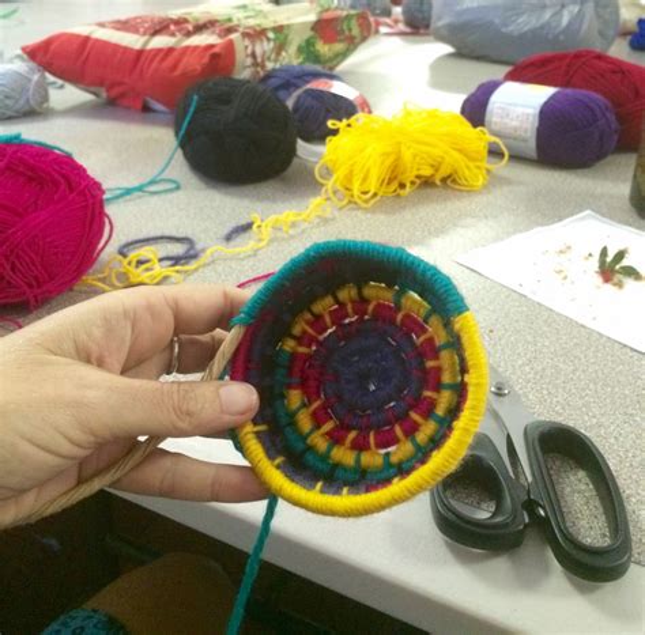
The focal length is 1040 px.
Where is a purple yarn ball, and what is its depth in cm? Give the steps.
Pixel: (561, 124)
Endpoints: (464, 101), (617, 139)
Apparent size = √((617 - 464)² + (139 - 101)²) = 158 px
True size ≈ 12.9 cm
Distance from the camera = focal length · true size / apparent size = 1040 · 12.9 / 158 = 84.9 cm
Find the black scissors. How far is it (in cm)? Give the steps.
Pixel: (531, 488)
Endpoints: (474, 442), (626, 567)
Apparent size = √((626 - 474)² + (567 - 442)²) = 197 px
True size ≈ 10.4 cm
Distance from the camera = focal length · true size / apparent size = 1040 · 10.4 / 197 = 54.9 cm
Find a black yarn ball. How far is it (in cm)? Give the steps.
Pixel: (236, 131)
Endpoints: (178, 105), (293, 157)
Apparent size = √((293 - 178)² + (157 - 105)²) = 126 px
True size ≈ 9.8 cm
Distance from the camera = focal length · true size / apparent size = 1040 · 9.8 / 126 = 80.9 cm
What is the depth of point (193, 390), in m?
0.522
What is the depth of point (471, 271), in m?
0.725
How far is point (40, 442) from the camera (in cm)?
51.7
